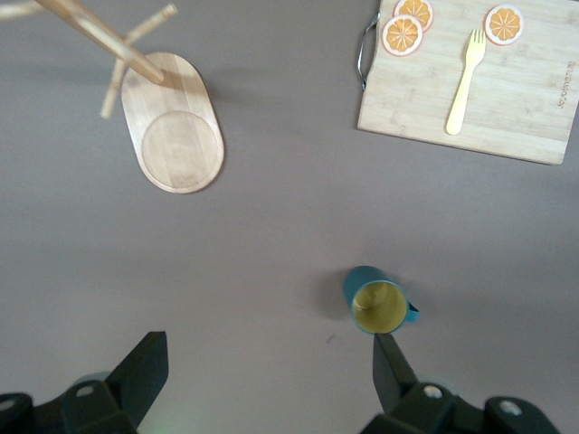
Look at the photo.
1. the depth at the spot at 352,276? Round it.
56 cm
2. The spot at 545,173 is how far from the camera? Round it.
57 cm
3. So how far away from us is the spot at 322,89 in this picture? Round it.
55 cm
